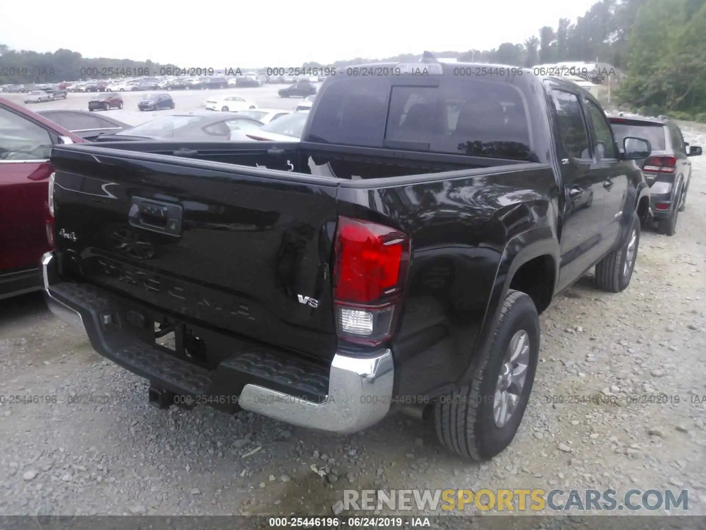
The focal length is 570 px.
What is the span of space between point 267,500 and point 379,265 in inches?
52.8

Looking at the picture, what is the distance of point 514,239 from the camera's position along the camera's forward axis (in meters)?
2.65

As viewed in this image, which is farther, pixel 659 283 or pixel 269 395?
pixel 659 283

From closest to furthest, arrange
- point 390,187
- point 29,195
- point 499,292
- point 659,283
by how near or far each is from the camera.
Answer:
point 390,187, point 499,292, point 29,195, point 659,283

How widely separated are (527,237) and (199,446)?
1988 mm

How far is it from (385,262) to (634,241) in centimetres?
435

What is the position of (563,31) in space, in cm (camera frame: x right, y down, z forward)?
(2021, -2240, 5497)

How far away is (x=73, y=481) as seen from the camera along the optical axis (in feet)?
8.90

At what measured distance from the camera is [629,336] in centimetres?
452

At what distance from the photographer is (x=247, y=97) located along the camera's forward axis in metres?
31.9

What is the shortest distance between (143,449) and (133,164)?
147 cm

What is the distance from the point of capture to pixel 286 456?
9.70 feet

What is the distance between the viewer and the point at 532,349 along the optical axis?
312 centimetres

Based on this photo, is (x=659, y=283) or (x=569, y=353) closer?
(x=569, y=353)

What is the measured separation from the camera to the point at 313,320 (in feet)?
7.01

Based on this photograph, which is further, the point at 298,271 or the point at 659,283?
the point at 659,283

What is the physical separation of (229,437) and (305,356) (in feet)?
3.72

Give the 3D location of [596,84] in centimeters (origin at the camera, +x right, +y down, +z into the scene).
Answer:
(1179, -874, 2775)

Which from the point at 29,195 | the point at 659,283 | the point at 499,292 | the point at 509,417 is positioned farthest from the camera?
the point at 659,283

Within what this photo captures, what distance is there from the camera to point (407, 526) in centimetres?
253

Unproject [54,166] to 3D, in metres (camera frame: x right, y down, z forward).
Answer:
(-1.49, -0.49, 2.87)

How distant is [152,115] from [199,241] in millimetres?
21500

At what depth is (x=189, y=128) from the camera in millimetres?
8594
